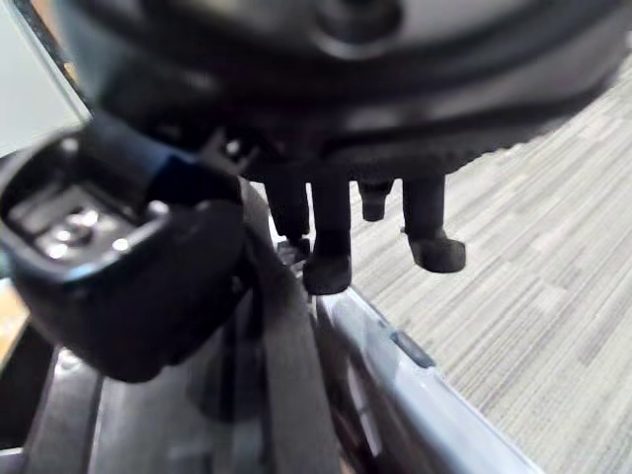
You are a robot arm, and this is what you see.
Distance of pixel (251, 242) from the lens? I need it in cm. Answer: 9.1 centimetres
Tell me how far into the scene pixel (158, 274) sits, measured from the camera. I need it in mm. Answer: 54 millimetres
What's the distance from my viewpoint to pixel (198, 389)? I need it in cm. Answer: 7.0 centimetres
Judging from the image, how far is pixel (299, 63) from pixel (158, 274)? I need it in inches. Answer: 1.7 inches
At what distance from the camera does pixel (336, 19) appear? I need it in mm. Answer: 42 millimetres
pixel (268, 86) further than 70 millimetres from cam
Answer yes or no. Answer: no
